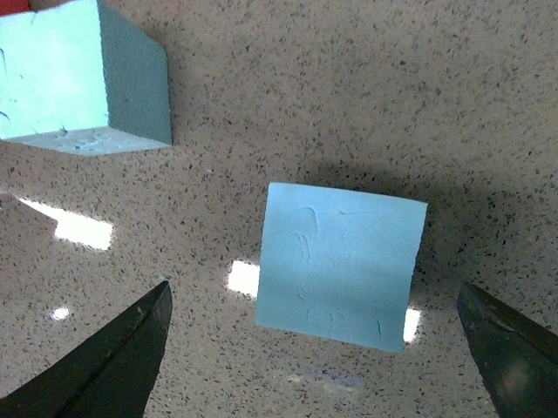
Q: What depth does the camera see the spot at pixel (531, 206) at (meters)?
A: Close to 0.158 m.
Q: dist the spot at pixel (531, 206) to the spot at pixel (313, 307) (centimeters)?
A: I get 11.5 cm.
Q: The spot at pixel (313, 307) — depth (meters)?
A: Approximately 0.125 m.
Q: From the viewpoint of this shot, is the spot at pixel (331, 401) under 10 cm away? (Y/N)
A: N
